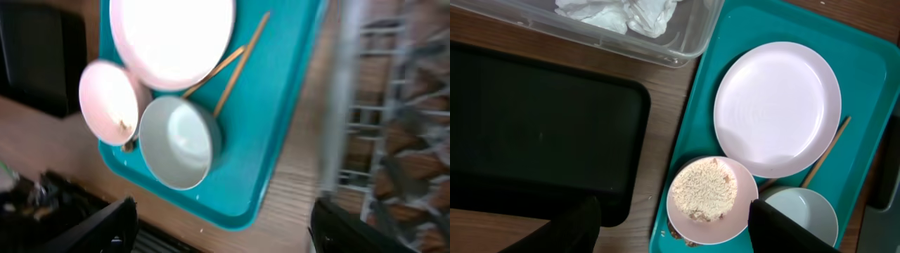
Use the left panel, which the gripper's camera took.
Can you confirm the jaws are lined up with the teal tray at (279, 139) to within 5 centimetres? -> No
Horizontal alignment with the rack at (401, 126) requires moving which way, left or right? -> It's right for the rack at (401, 126).
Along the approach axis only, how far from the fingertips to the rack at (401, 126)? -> Something like 13.7 centimetres.
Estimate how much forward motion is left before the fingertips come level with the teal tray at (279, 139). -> The teal tray at (279, 139): 16.8 centimetres.
